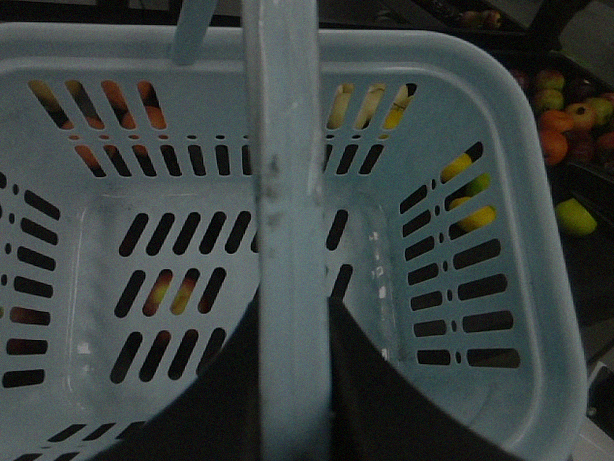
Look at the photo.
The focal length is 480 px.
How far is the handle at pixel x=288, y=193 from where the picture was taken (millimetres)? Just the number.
90

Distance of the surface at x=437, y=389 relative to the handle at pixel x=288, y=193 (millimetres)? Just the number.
221

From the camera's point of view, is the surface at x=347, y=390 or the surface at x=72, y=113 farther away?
surface at x=72, y=113

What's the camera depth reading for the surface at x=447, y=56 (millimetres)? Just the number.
224

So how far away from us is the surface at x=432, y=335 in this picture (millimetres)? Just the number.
295

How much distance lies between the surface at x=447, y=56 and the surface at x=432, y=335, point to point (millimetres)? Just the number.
161

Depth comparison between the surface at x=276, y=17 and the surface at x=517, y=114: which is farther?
surface at x=517, y=114

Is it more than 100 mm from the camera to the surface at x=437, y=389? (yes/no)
yes

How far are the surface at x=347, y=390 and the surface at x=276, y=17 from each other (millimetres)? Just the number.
69

